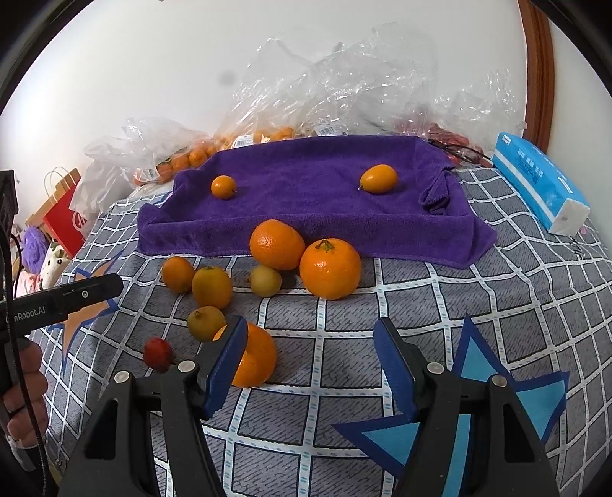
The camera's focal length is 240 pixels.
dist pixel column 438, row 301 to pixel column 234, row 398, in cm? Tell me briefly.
Pixel column 234, row 398 lies at a distance from pixel column 438, row 301 of about 14.9 cm.
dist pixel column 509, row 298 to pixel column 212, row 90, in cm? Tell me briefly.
Pixel column 212, row 90 lies at a distance from pixel column 509, row 298 of about 60.7 cm.
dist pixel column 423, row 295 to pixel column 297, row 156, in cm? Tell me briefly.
Pixel column 297, row 156 lies at a distance from pixel column 423, row 295 of about 27.2 cm.
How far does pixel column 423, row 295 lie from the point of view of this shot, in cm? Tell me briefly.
Along the camera's viewing axis, pixel column 423, row 295 is 15.4 cm out.
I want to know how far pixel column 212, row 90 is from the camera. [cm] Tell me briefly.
Pixel column 212, row 90 sits 39.0 cm from the camera.
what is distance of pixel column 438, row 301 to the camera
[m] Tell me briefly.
The depth of pixel column 438, row 301 is 0.146 m.
